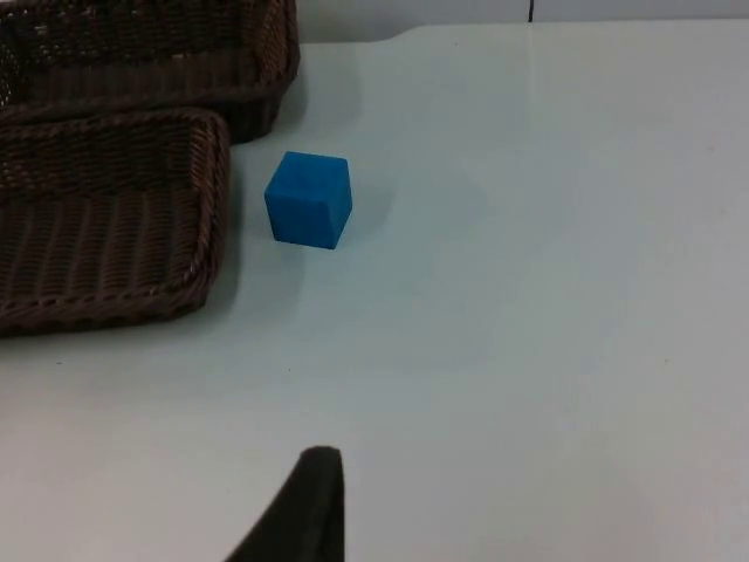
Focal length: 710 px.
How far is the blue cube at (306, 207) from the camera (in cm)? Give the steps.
Physical size ≈ 6.5 cm
Opposite edges: (302, 243), (314, 156)
Size in pixels = √((314 - 302)² + (243 - 156)²) = 88 px
Distance from the camera = focal length · physical size / size in pixels = 710 · 6.5 / 88 = 52.4 cm
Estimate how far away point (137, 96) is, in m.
0.56
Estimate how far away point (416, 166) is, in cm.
59.3
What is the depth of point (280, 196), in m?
0.51
